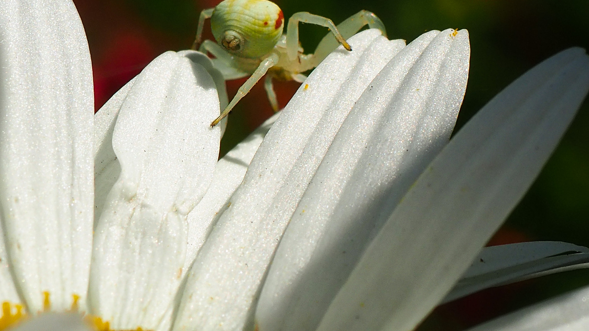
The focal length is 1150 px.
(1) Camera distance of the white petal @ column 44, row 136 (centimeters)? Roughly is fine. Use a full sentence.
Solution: The depth of the white petal @ column 44, row 136 is 6 cm.
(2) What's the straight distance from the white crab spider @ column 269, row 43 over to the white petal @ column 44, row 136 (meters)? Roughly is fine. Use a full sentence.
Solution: In the real scene, the white crab spider @ column 269, row 43 and the white petal @ column 44, row 136 are separated by 0.02 m, point to point.
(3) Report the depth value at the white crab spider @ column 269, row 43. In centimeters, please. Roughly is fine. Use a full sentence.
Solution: The depth of the white crab spider @ column 269, row 43 is 8 cm.
